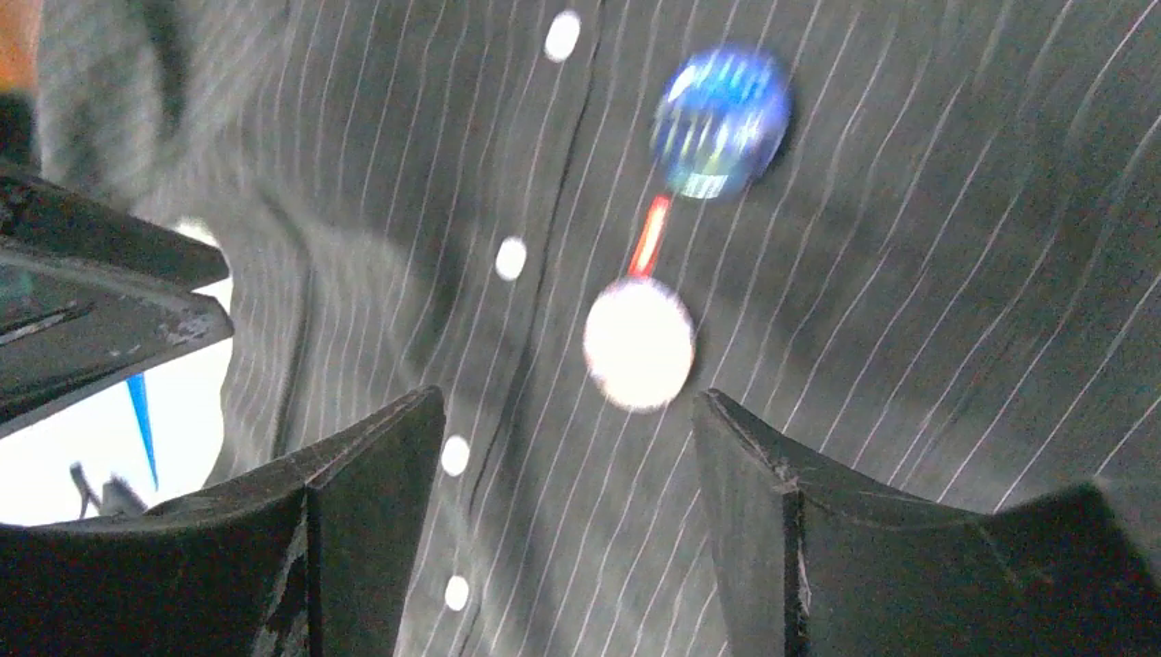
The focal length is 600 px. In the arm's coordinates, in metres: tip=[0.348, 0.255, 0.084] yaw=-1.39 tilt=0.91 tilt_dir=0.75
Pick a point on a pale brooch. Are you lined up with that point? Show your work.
Pale brooch: pixel (638, 342)
Going straight down, the gripper lands at: (679, 359)
Offset right in the image ≈ -0.015 m
Offset up in the image ≈ 0.005 m
Image right, in the arm's axes = (cos(yaw), sin(yaw)) = (cos(-1.39), sin(-1.39)) = (0.180, -0.984)
Image up, in the arm's axes = (-sin(yaw), cos(yaw)) = (0.984, 0.180)
Move = offset right × image right + offset up × image up = -0.015 × (0.180, -0.984) + 0.005 × (0.984, 0.180) = (0.002, 0.016) m
Goal = tip + move = (0.348, 0.255) + (0.002, 0.016) = (0.350, 0.271) m
Length of the move = √(0.002² + 0.016²) = 0.016 m
Lined up (within 0.02 m)? 0.016 < 0.02, so yes
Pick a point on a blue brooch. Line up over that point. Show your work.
Blue brooch: pixel (722, 121)
Going straight down, the gripper lands at: (679, 359)
Offset right in the image ≈ 0.014 m
Offset up in the image ≈ 0.076 m
Image right, in the arm's axes = (cos(yaw), sin(yaw)) = (cos(-1.39), sin(-1.39)) = (0.180, -0.984)
Image up, in the arm's axes = (-sin(yaw), cos(yaw)) = (0.984, 0.180)
Move = offset right × image right + offset up × image up = 0.014 × (0.180, -0.984) + 0.076 × (0.984, 0.180) = (0.077, 0.000) m
Goal = tip + move = (0.348, 0.255) + (0.077, 0.000) = (0.425, 0.255) m
Length of the move = √(0.077² + 0.000²) = 0.077 m
Lined up before moving (within 0.02 m)? 0.077 ≥ 0.02, so no
